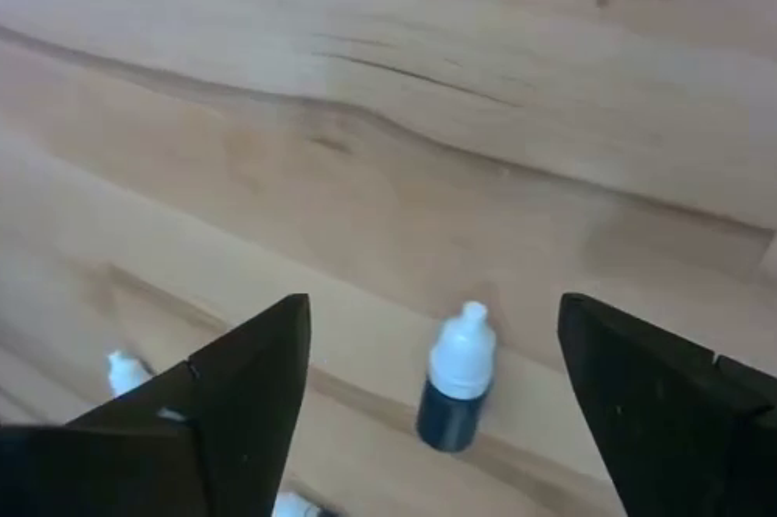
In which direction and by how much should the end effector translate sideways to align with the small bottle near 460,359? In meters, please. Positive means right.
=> 0.006
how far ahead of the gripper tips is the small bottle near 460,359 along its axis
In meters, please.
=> 0.019
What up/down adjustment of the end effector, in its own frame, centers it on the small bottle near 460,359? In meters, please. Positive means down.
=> 0.022
